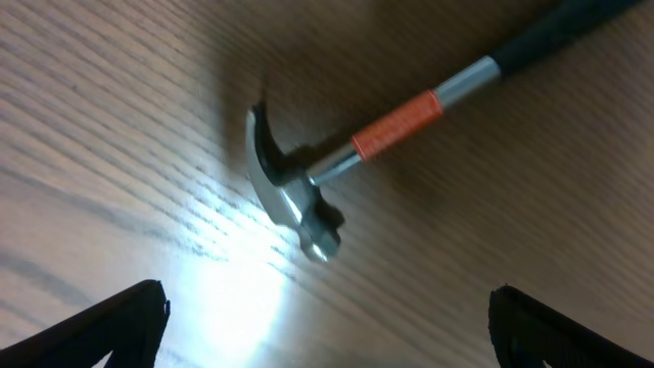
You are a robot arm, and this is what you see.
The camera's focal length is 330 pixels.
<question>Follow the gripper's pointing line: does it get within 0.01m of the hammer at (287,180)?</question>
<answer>no</answer>
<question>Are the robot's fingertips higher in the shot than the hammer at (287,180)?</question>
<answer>no</answer>
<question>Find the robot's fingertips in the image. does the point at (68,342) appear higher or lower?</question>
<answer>lower</answer>
